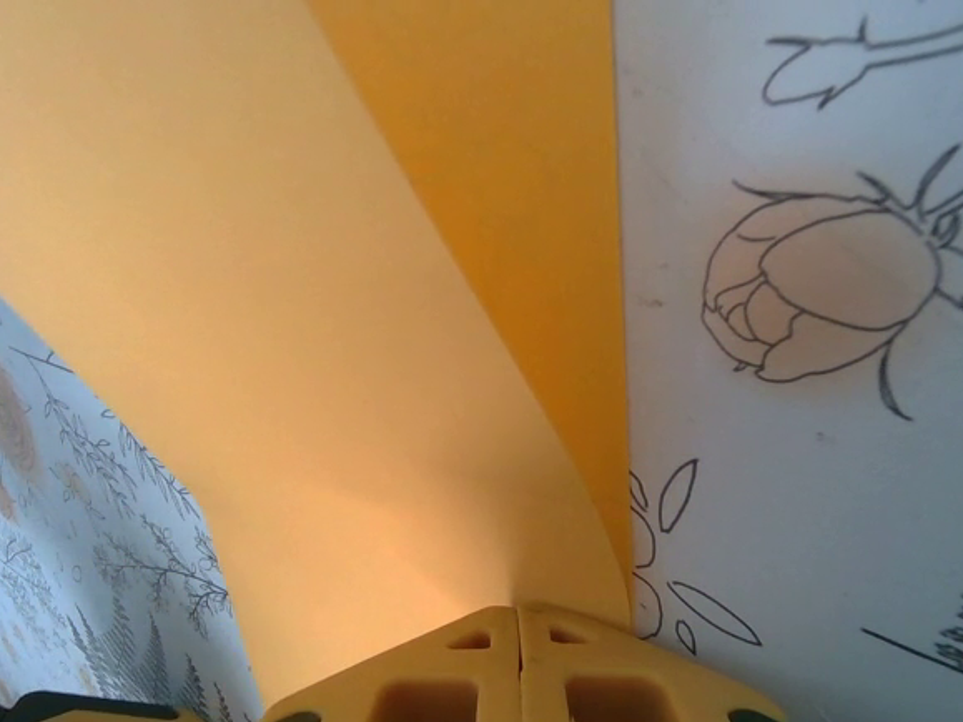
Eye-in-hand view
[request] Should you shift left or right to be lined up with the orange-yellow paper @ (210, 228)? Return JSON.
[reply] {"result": "left"}
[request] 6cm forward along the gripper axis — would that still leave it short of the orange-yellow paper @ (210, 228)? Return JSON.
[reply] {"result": false}
